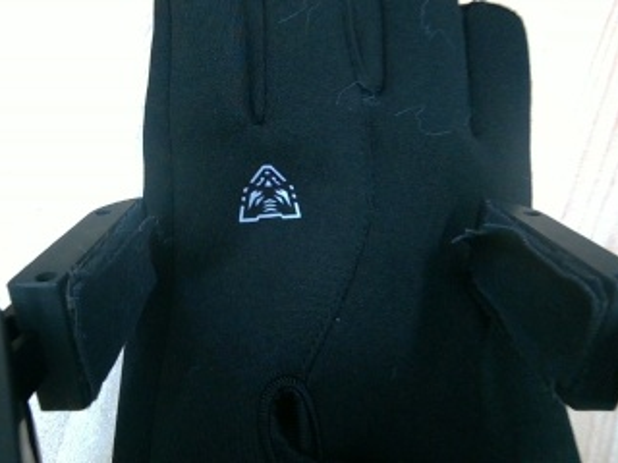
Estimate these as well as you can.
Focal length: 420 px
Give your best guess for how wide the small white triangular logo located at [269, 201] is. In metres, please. 0.013 m
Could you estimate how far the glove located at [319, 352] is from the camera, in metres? 0.096 m
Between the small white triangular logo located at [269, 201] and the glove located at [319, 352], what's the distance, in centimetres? 3.8 cm
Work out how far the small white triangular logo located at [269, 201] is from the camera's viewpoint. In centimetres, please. 10.6 cm
